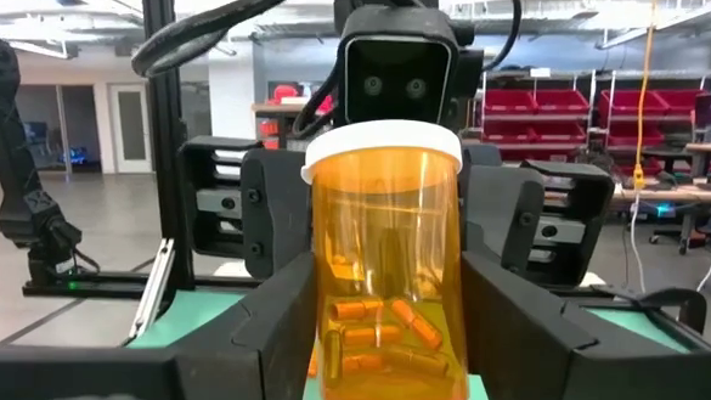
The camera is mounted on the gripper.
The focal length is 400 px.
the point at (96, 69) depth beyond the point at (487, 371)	4.7 meters
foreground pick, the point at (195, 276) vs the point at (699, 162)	the point at (195, 276)
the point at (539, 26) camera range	4.8 meters
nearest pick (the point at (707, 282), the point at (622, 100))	the point at (707, 282)
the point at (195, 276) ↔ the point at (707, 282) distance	3.5 meters
